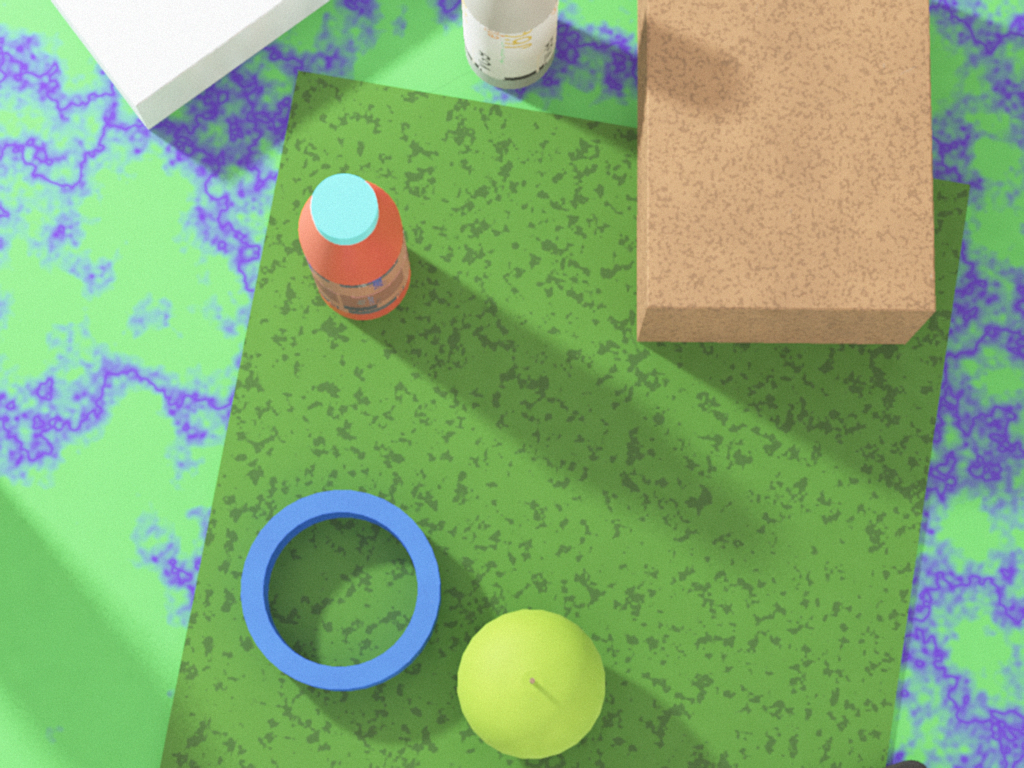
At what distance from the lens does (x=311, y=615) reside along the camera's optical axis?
44.92 inches

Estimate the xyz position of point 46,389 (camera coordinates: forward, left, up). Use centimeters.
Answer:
(116.2, 23.7, -0.3)

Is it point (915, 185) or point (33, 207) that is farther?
point (33, 207)

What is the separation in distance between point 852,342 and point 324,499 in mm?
278

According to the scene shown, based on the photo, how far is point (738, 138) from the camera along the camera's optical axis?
1094 mm

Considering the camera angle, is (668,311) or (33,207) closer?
(668,311)

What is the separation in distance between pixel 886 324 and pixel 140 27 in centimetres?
40.0

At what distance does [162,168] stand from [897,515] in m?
0.416

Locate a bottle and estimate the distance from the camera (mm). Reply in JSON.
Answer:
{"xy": [355, 247], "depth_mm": 1049}

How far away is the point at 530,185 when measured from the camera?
1178 mm

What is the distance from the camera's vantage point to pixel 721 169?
1092 millimetres

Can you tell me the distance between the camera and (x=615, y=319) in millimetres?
1167

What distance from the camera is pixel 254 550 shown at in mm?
1122

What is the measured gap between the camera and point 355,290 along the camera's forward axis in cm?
109.5

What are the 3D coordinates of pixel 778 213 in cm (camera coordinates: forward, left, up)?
(108.8, -12.7, 8.1)

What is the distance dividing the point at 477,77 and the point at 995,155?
27.1cm

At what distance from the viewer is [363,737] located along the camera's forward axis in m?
1.131
